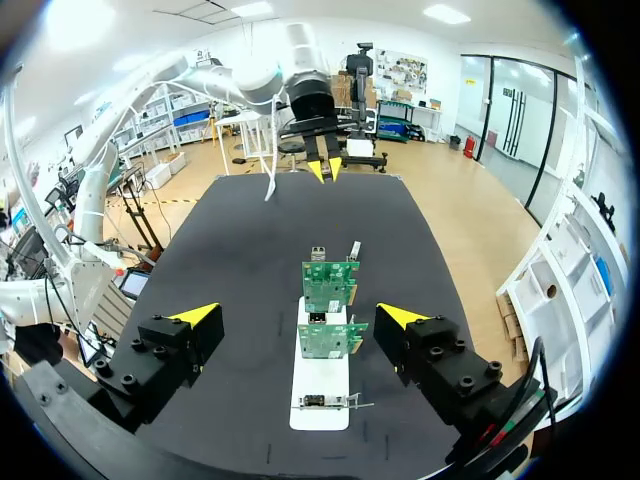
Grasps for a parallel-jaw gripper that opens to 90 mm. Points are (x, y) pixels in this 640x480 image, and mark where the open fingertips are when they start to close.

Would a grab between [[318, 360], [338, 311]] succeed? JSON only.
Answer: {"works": true}

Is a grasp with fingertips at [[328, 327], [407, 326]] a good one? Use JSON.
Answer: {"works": false, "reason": "finger_hits_object"}

